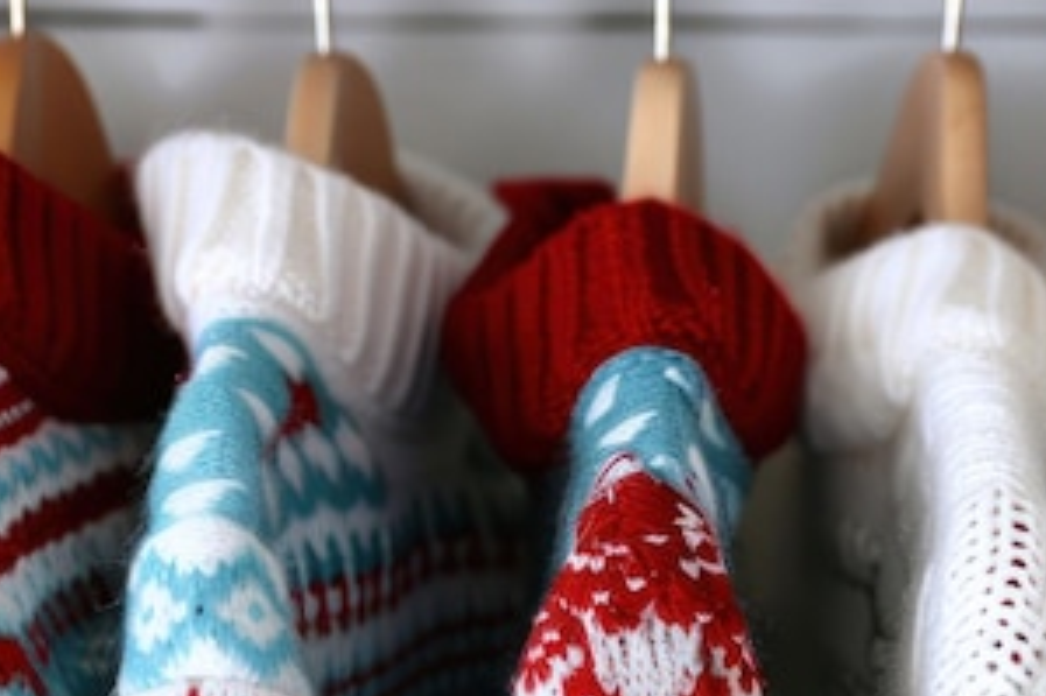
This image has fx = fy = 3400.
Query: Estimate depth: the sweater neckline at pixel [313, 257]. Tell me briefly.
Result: Along the camera's viewing axis, the sweater neckline at pixel [313, 257] is 4.6 ft out.
